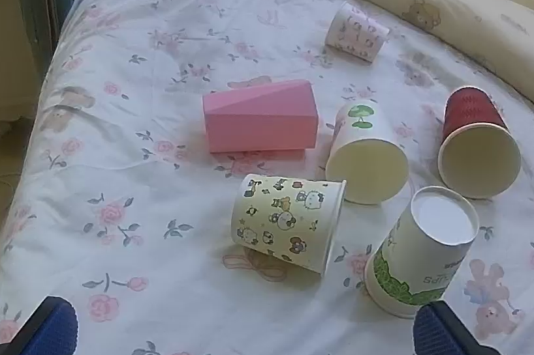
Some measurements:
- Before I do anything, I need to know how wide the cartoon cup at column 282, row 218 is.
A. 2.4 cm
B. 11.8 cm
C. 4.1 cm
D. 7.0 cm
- D. 7.0 cm
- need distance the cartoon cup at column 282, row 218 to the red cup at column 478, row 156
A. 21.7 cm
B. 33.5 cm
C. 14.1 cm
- A. 21.7 cm
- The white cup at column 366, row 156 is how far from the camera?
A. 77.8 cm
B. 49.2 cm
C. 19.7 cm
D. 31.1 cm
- D. 31.1 cm
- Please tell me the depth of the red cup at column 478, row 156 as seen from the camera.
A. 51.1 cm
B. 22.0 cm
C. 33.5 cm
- C. 33.5 cm
